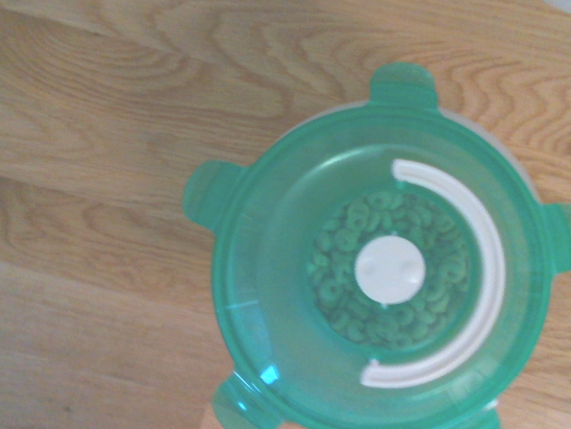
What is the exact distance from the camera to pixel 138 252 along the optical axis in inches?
14.94

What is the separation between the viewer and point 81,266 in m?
0.379

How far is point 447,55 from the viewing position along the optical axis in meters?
0.386

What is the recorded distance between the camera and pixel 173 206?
1.250 ft

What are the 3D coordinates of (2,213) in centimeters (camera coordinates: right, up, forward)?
(-16.8, 0.1, 38.0)

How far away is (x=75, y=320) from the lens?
0.377 m

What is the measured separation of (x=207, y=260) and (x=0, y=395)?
14.2 cm

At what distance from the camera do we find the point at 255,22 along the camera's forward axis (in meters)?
0.387

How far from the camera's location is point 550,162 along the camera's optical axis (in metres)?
0.383

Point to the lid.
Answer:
[377,278]

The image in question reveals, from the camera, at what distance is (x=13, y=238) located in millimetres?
379

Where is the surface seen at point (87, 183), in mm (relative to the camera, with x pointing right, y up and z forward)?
(-119, 19, 381)

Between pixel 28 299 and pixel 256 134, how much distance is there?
16.6 centimetres

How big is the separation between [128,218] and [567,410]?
0.922 feet

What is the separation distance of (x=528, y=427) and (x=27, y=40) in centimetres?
37.5
